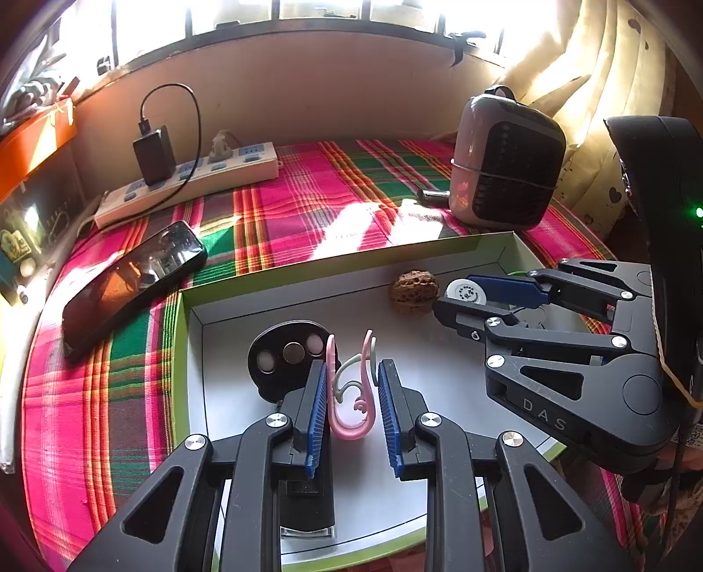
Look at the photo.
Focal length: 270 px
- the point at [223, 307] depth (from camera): 0.153 metres
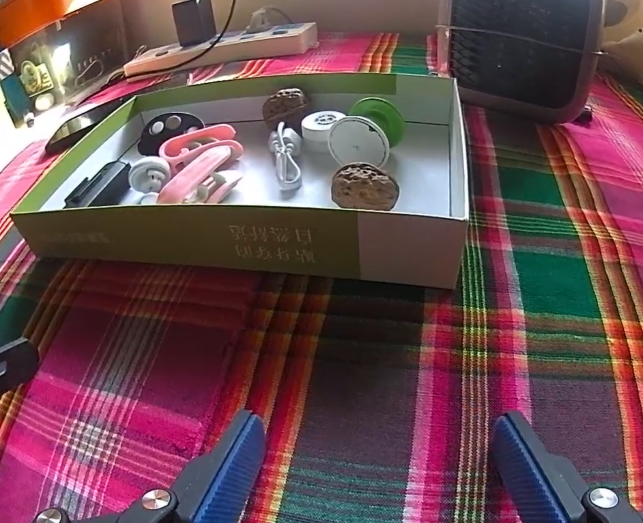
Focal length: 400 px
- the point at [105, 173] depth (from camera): 0.219 metres
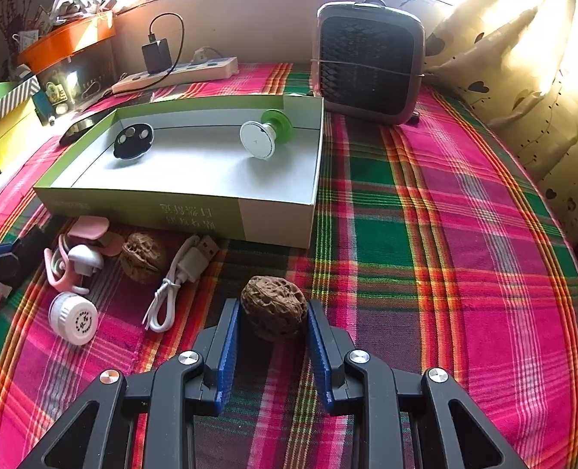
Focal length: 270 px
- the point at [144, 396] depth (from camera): 0.057 metres
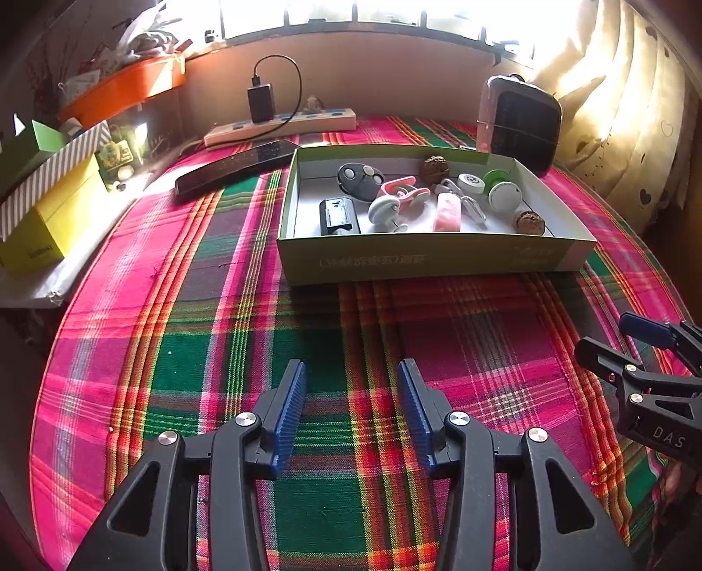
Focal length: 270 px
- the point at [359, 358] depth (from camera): 0.134 metres
